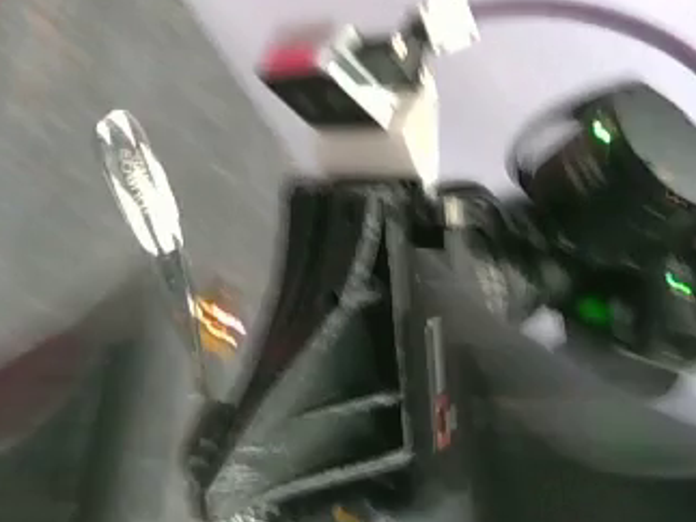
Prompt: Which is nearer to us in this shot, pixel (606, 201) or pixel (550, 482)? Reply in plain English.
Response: Pixel (550, 482), by the look of it.

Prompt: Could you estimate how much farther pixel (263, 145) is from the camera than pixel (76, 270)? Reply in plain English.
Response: About 9.3 inches further away.

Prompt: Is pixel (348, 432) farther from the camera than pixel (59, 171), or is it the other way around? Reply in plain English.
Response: The farther one is pixel (59, 171).

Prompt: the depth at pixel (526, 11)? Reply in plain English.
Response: Somewhere near 27.4 inches.

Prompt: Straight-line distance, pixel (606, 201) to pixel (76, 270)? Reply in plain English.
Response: 12.5 inches or so.

